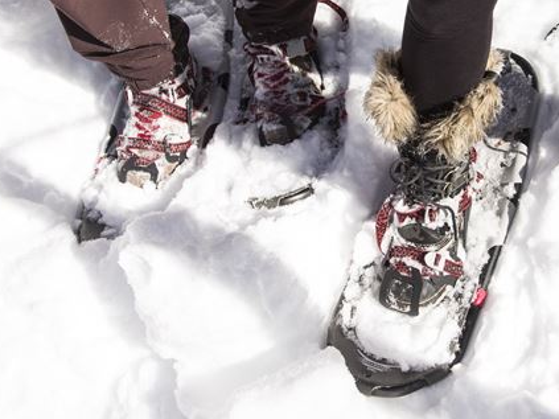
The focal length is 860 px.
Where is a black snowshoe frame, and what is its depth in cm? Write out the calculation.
Position in the image: (416, 380)
Edge pixels: (377, 395), (535, 76)
Apparent size = √((535 − 377)² + (395 − 76)²) = 356 px
Physical size ≈ 43.0 cm
Distance = focal length × physical size ÷ apparent size = 860 × 43.0 ÷ 356 = 103.9 cm
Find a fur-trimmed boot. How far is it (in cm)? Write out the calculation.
Position in the image: (427, 184)
Edge pixels: (398, 54), (414, 313)
Apparent size = √((414 − 398)² + (313 − 54)²) = 259 px
Physical size ≈ 31.1 cm
Distance = focal length × physical size ÷ apparent size = 860 × 31.1 ÷ 259 = 103.3 cm
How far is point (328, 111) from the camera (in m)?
1.27
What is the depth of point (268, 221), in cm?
115.9
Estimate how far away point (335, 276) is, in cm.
112.8
